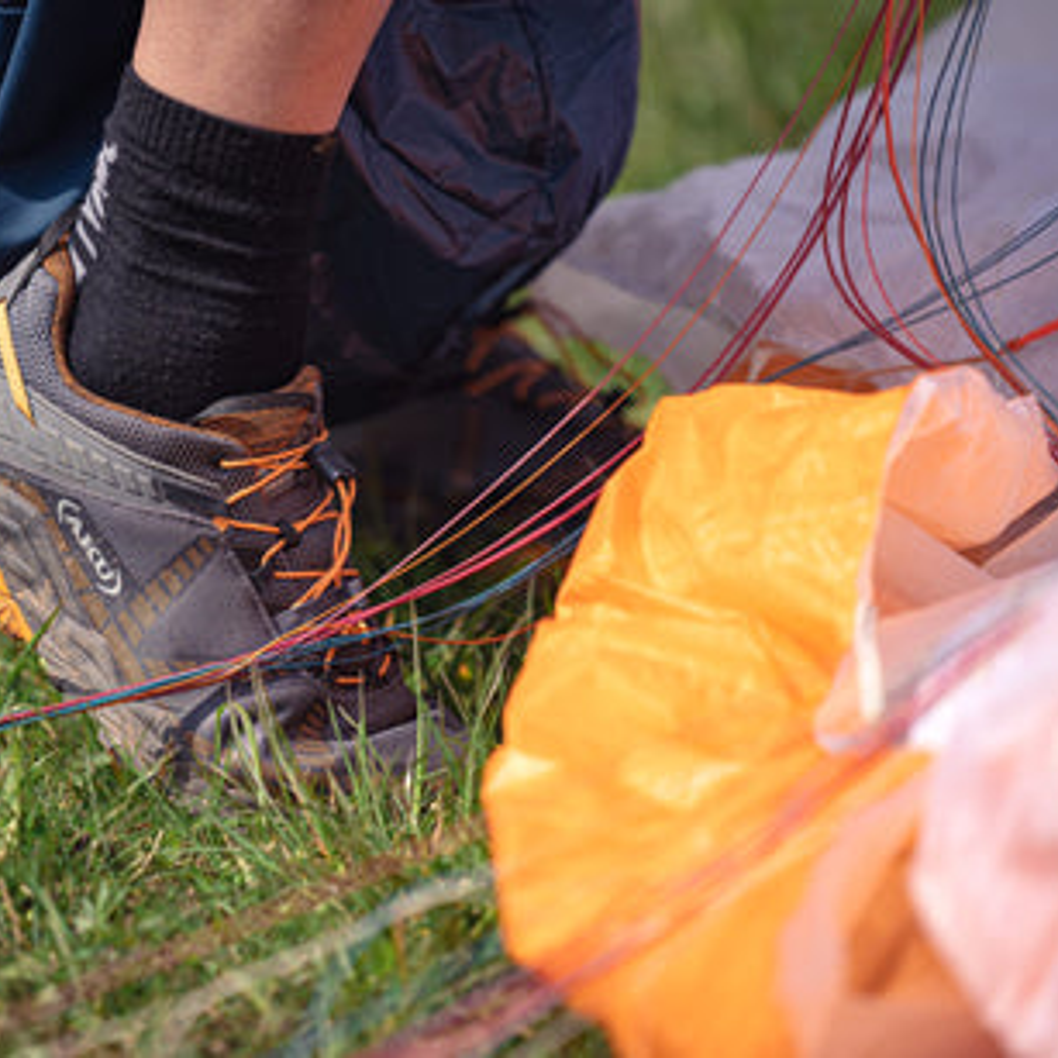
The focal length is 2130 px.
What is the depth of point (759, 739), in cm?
68.9
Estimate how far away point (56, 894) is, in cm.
79.1
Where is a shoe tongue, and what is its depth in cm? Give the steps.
Position in the image: (267, 415)
Endpoints: (194, 425), (318, 404)
Apparent size = √((318 − 194)² + (425 − 404)²) = 126 px
Physical size ≈ 4.9 cm
Distance from the camera = focal length × physical size ÷ apparent size = 2130 × 4.9 ÷ 126 = 82.8 cm
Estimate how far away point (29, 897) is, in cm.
79.1
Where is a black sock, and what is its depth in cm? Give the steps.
Position in the image: (191, 256)
Endpoints: (170, 415), (211, 118)
Apparent size = √((211 − 170)² + (415 − 118)²) = 300 px
Physical size ≈ 11.4 cm
Distance from the camera = focal length × physical size ÷ apparent size = 2130 × 11.4 ÷ 300 = 80.9 cm
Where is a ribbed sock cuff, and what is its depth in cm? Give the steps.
Position in the image: (218, 146)
Endpoints: (115, 112), (322, 177)
Apparent size = √((322 − 115)² + (177 − 112)²) = 217 px
Physical size ≈ 8.0 cm
Distance from the camera = focal length × physical size ÷ apparent size = 2130 × 8.0 ÷ 217 = 78.5 cm
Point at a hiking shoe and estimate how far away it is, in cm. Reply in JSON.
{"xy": [146, 542], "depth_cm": 82.6}
